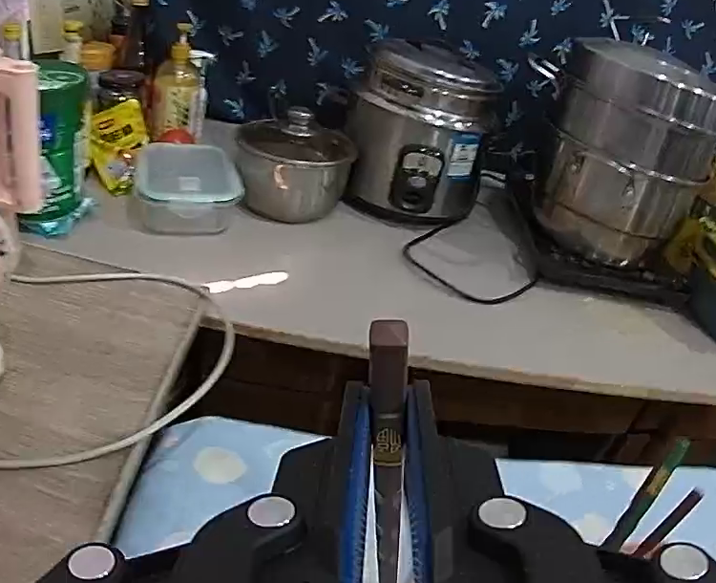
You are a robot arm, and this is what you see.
camera-nearest of the dark brown chopstick seen at (389, 466) and the counter seen at (387, 294) = dark brown chopstick
depth of the rice cooker seen at (420, 141) (m) = 0.853
range to the point at (322, 32) (m) = 1.048
the point at (632, 18) vs the point at (161, 443) nearer = point at (161, 443)
the point at (477, 389) distance to camera (m) = 0.826
camera-nearest of the point at (484, 270) and the point at (304, 341) = point at (304, 341)
